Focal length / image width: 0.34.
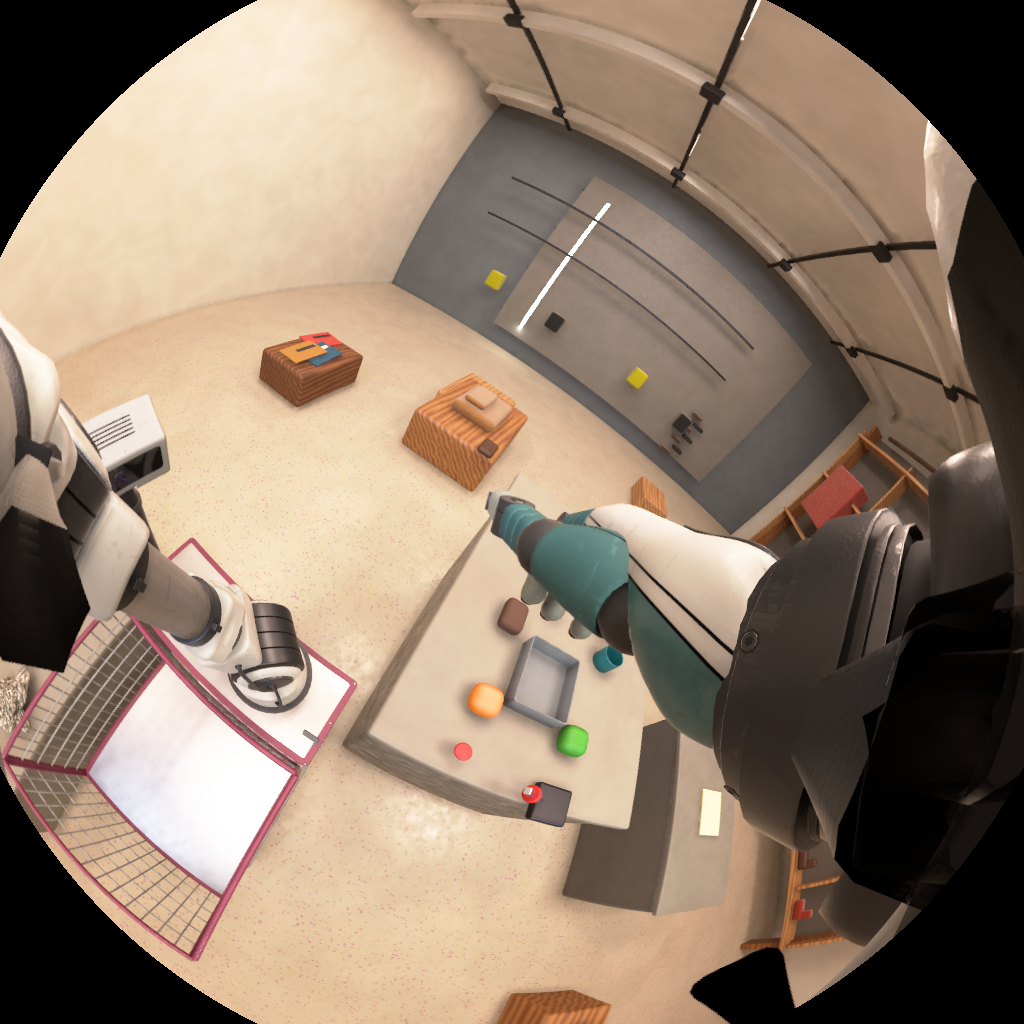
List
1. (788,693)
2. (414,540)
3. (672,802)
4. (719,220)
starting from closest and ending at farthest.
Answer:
(788,693)
(672,802)
(414,540)
(719,220)

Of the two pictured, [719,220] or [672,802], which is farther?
[719,220]

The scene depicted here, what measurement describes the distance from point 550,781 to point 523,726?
0.531 ft

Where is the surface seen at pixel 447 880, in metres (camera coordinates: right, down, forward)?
(-0.273, 1.558, 0.835)

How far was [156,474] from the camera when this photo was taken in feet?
0.868

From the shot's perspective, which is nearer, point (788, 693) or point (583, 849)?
point (788, 693)

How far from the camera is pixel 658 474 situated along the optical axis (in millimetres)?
5412

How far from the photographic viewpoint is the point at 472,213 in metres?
4.098

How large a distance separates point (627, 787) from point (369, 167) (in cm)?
581.9

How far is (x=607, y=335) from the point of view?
4614 millimetres

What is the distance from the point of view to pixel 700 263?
3539 millimetres

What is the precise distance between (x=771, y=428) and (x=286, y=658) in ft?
21.528

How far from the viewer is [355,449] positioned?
7.192ft

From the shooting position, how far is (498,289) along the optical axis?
4555 millimetres

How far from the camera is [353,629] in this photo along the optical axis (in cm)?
145.5

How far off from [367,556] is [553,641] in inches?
47.92

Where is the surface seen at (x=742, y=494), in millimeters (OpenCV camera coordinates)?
(4276, -325, 5408)

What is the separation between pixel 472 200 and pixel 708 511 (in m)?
6.929

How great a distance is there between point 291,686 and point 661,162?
5.517m

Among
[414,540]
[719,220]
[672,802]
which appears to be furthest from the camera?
[719,220]

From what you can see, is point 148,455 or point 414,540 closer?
point 148,455

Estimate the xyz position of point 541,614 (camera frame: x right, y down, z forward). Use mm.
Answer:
(17, 60, 194)

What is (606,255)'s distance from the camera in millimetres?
3920
